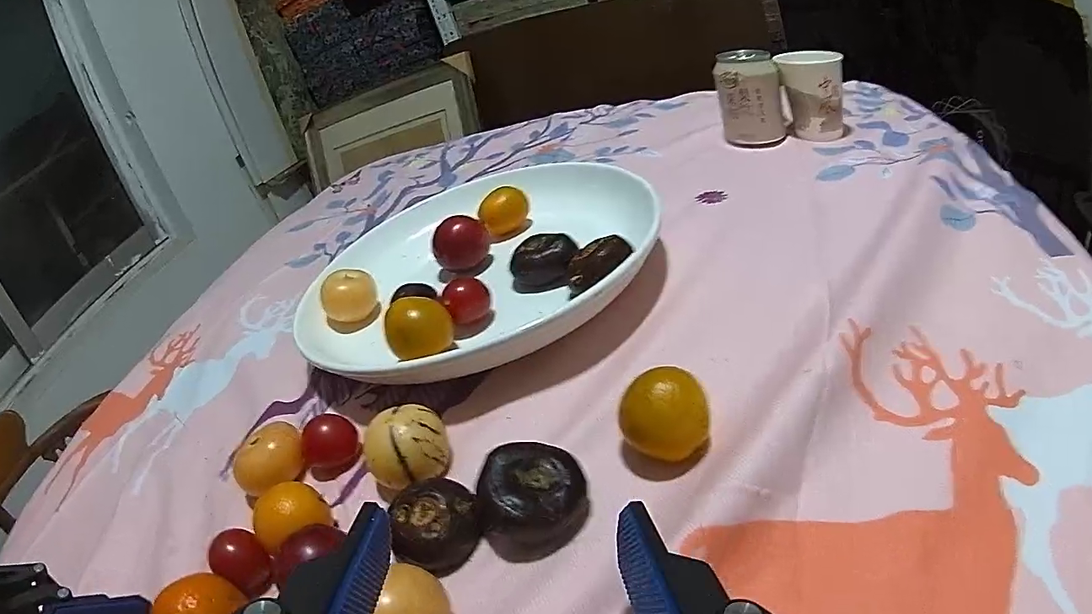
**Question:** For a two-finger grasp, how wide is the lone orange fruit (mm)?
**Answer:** 35 millimeters

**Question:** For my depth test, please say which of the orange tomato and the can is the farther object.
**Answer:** the can

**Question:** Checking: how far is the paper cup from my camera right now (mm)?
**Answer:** 367 millimeters

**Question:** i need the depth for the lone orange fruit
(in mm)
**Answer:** 186 millimeters

